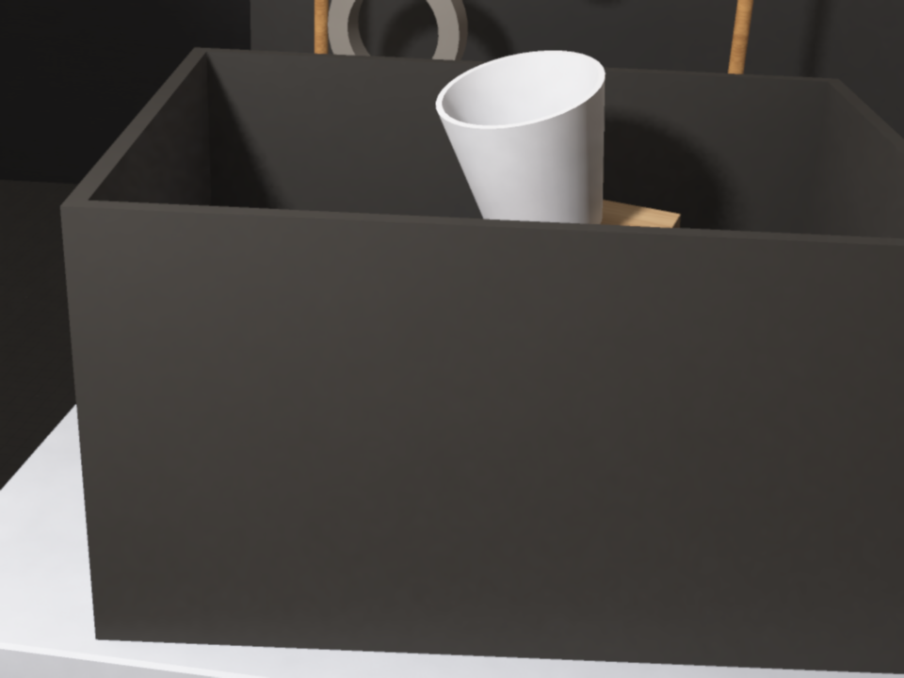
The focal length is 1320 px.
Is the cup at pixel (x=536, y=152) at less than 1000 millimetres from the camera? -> Yes.
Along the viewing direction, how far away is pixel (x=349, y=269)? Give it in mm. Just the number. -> 555
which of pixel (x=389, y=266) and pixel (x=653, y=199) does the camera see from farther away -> pixel (x=653, y=199)
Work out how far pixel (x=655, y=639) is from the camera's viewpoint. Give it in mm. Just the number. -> 633
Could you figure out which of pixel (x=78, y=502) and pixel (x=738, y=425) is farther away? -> pixel (x=78, y=502)
